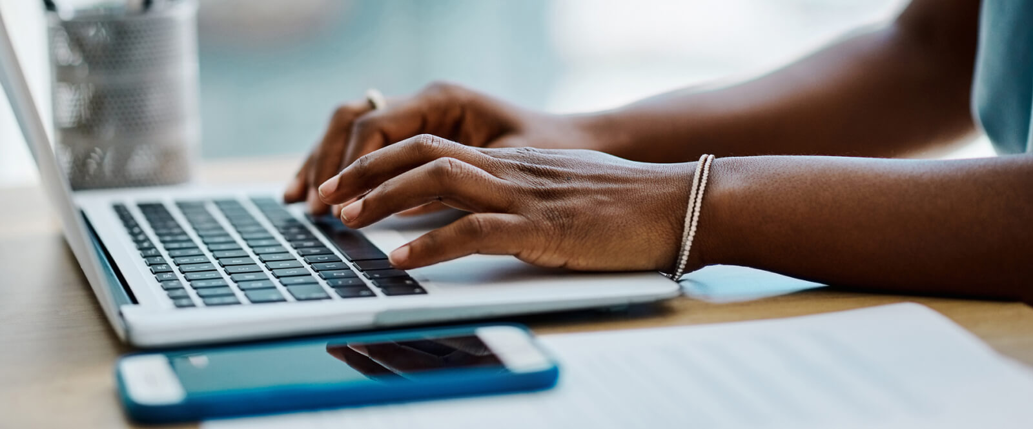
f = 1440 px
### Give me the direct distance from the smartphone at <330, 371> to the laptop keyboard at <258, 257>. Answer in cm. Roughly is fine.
14 cm

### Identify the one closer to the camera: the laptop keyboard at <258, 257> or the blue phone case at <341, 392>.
the blue phone case

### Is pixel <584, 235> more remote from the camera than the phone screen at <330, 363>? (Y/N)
Y

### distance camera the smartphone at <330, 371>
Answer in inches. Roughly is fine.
18 in

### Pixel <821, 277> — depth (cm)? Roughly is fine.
56 cm

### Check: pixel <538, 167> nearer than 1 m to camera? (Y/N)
Y

